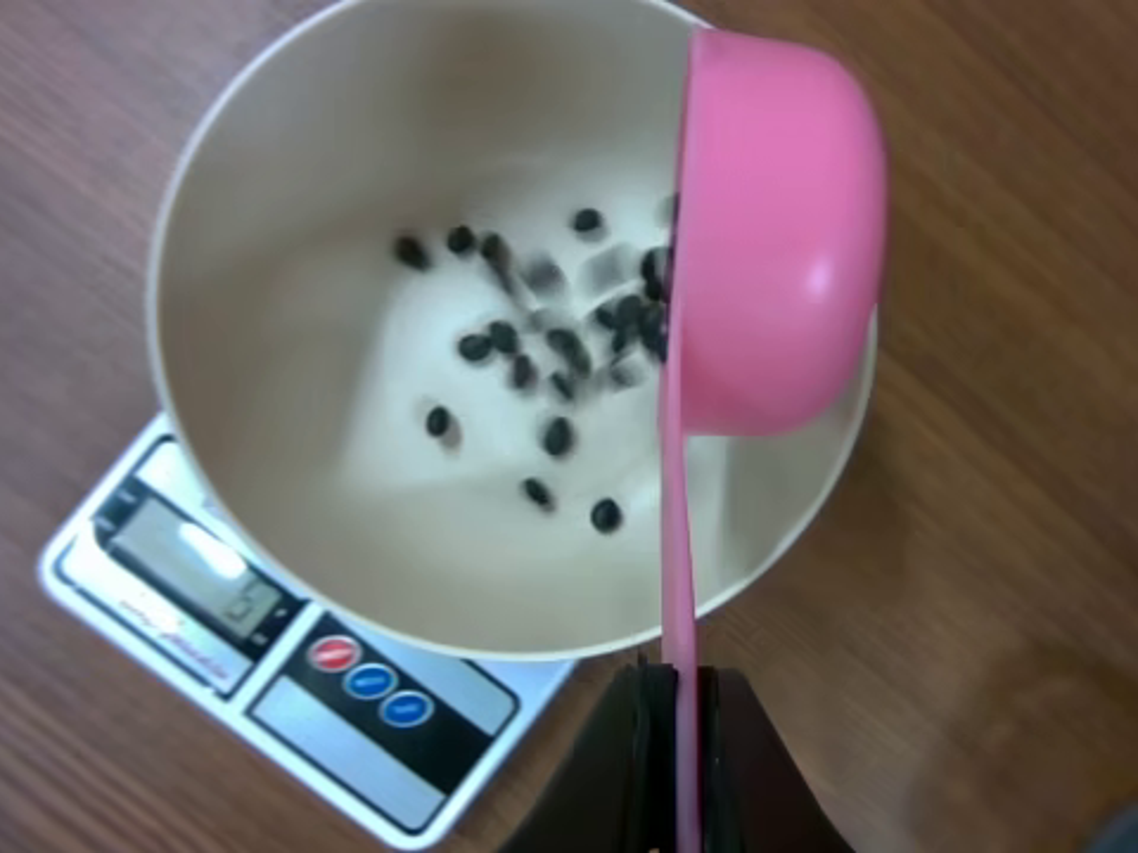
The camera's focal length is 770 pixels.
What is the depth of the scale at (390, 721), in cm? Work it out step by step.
Actual size ≈ 15.3 cm
Opposite edges: (106, 478), (497, 766)
Size in pixels = √((497 − 106)² + (766 − 478)²) = 486 px
Distance from the camera = focal length × actual size ÷ size in pixels = 770 × 15.3 ÷ 486 = 24.2 cm
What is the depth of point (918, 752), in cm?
28.8
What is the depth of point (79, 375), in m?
0.254
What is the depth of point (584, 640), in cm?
17.6
